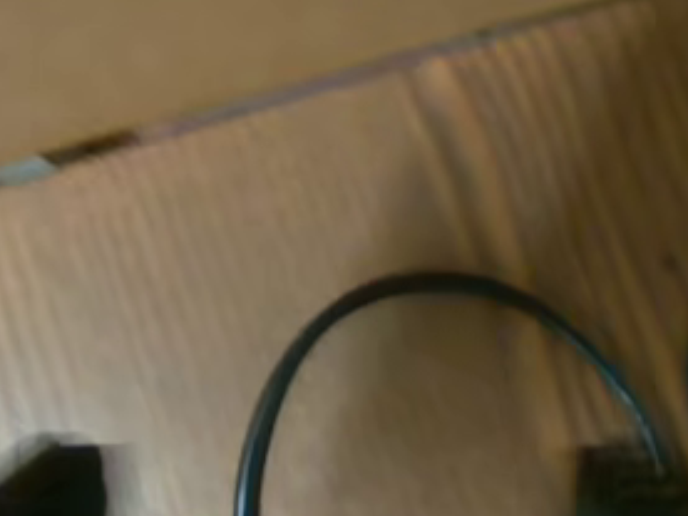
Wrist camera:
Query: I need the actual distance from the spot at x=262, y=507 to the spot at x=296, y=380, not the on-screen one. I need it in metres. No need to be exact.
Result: 0.03 metres
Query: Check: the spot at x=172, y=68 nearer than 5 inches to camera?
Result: No
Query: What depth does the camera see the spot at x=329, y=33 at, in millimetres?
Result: 186 millimetres
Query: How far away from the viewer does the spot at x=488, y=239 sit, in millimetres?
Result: 213 millimetres
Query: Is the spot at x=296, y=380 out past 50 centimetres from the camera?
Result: No
